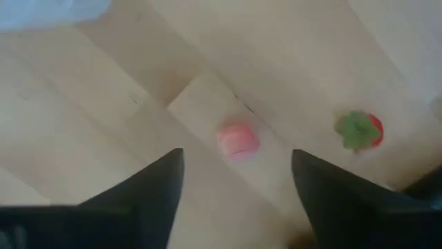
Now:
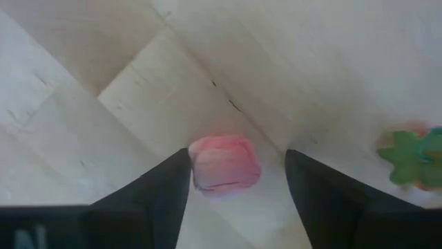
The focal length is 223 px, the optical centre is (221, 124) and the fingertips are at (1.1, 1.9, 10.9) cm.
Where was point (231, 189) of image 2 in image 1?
[242, 153]
